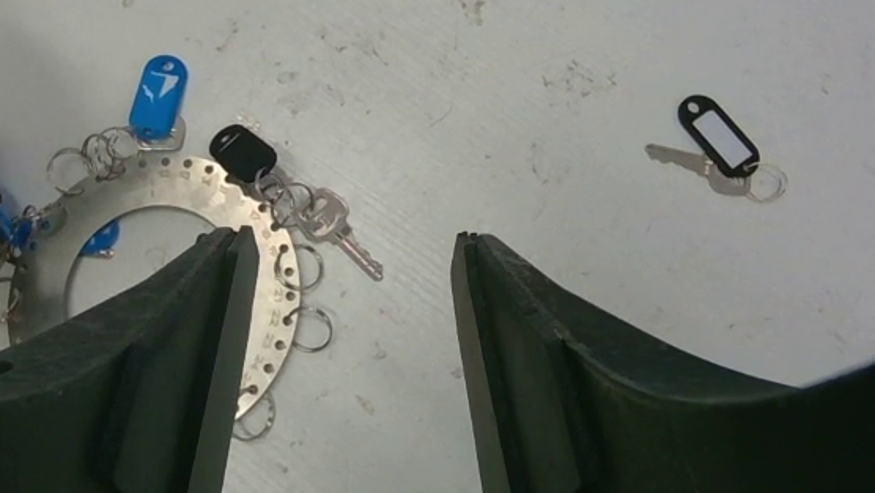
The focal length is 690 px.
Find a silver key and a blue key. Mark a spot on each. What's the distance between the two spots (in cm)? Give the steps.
Silver key: pixel (734, 186), depth ≈ 33.7 cm
Blue key: pixel (159, 96), depth ≈ 35.4 cm
Offset in the image plane ≈ 29.3 cm
Depth offset = 35.4 - 33.7 = 1.7 cm
Total distance = sqrt(offset in the image plane^2 + depth offset^2) = sqrt(29.3^2 + 1.7^2) = 29.3 cm
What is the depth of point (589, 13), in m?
0.365
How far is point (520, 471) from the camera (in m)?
0.093
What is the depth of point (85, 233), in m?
0.336
